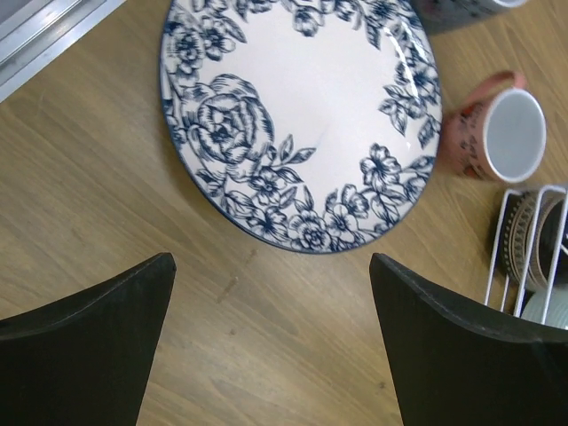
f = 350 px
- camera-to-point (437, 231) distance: 355mm
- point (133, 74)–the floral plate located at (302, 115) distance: 122mm
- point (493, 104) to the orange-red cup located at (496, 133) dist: 36mm
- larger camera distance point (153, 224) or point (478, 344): point (153, 224)
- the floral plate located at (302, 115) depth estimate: 246mm
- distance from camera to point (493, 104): 248mm
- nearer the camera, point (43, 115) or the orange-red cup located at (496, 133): point (43, 115)
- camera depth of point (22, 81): 220mm
